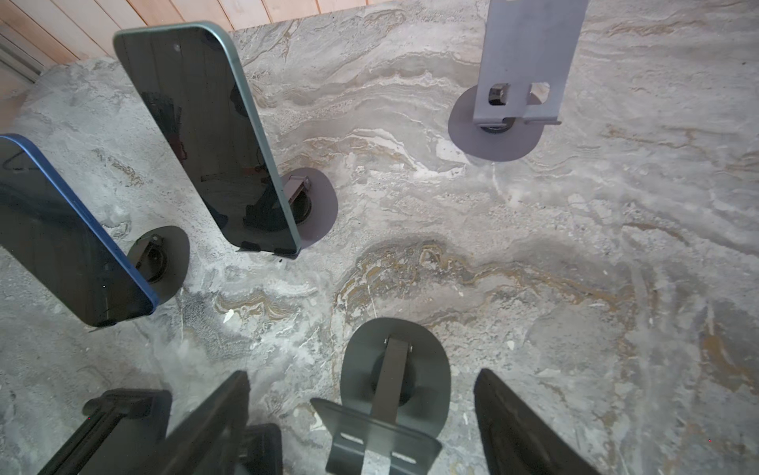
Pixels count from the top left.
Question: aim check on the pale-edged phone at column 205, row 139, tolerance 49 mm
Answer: no

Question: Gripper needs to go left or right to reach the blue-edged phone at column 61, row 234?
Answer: left

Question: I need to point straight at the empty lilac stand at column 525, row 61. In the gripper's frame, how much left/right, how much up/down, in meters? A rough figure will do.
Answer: right by 0.11 m, then up by 0.11 m

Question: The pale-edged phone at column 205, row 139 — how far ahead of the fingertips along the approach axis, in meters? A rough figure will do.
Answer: 0.11 m

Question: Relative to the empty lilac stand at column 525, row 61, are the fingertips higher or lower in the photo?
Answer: lower

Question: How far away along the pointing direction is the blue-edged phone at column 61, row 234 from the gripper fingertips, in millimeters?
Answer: 117 mm

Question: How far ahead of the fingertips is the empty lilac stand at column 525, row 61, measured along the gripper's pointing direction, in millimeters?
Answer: 155 mm

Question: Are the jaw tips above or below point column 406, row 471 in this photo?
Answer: above

